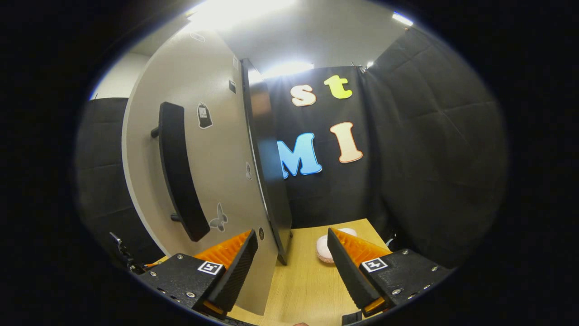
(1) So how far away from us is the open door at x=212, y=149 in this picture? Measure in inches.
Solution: ~8.4 in
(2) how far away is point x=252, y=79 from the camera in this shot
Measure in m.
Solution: ~0.404 m
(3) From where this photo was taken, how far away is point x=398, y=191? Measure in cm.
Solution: ~65.3 cm
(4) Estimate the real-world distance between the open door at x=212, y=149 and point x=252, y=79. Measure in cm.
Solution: ~36.4 cm
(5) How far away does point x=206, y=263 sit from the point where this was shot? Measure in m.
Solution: ~0.062 m
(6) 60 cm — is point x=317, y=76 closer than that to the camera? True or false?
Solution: false
